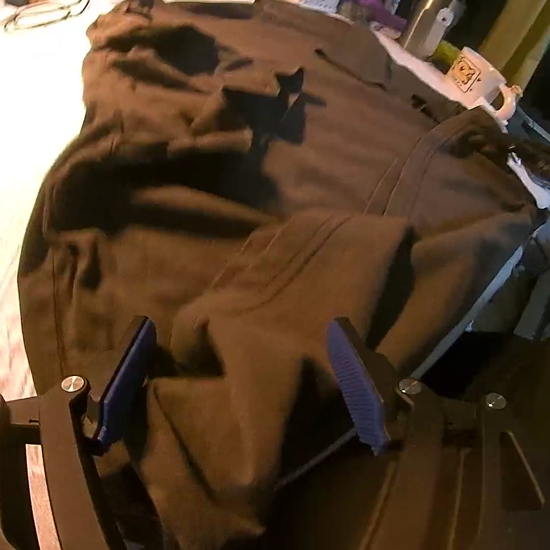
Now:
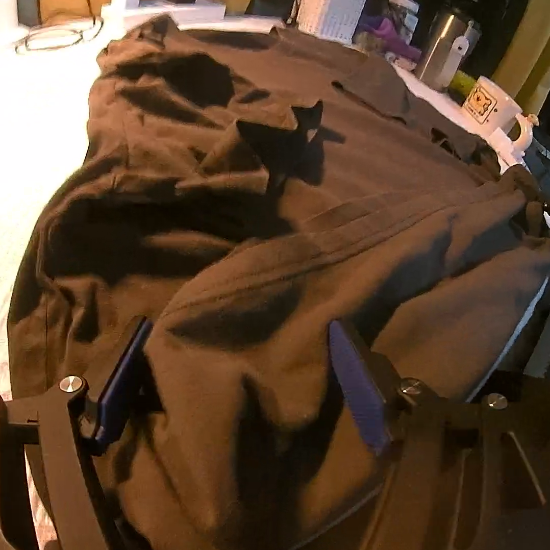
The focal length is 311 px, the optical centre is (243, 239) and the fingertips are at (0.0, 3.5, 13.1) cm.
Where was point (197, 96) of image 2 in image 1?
[185, 65]
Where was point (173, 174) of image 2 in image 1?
[165, 137]
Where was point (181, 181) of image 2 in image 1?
[172, 144]
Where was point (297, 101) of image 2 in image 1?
[280, 68]
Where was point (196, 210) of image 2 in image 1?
[186, 168]
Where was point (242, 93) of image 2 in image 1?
[227, 61]
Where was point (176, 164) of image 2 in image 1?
[167, 128]
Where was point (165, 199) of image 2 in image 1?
[158, 160]
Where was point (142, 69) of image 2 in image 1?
[132, 42]
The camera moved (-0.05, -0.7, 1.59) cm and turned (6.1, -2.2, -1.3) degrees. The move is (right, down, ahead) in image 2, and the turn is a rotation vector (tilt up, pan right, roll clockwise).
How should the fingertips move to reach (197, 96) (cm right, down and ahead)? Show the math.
In image 1: (185, 65)
Lens distortion: too large to triangulate
Depth ≈ 21.8 cm
Right of the camera ≈ -3.6 cm
Down from the camera ≈ -10.9 cm
From the fingertips = (right, down, depth) − fingertips = (-3.6, -10.9, 21.8) − (0.0, 3.5, 13.1) = (-3.6, -14.4, 8.7) cm
Between the fingers? no
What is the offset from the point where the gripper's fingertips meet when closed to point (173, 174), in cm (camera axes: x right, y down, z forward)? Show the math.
In image 1: (165, 137)
Lens distortion: small
With the camera's turn undone = (165, 137) rotated by (-6.1, 2.2, 1.3) degrees = (181, 172)
Shift in x = 181 − 173 = 8 px, too small to triangulate
Depth ≈ 14.4 cm
Right of the camera ≈ -3.4 cm
Down from the camera ≈ -3.1 cm
From the fingertips = (right, down, depth) − fingertips = (-3.4, -3.1, 14.4) − (0.0, 3.5, 13.1) = (-3.4, -6.6, 1.3) cm
Between the fingers? no
